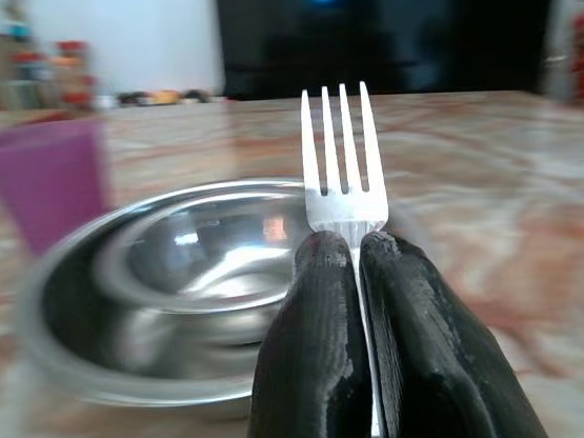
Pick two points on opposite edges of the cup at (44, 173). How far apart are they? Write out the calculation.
True span ≈ 7.0 cm
Endpoints: (0, 200), (102, 139)
Span in pixels = √((102 - 0)² + (200 - 139)²) = 119 px
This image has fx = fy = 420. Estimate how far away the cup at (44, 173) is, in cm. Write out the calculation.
Depth = focal length × true span / span in pixels = 420 × 7.0 / 119 = 24.7 cm
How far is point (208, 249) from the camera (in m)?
0.22
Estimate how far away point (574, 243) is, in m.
0.27
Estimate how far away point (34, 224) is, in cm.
26.1
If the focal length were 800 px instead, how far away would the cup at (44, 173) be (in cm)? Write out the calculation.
Depth = focal length × true span / span in pixels = 800 × 7.0 / 119 = 47.1 cm
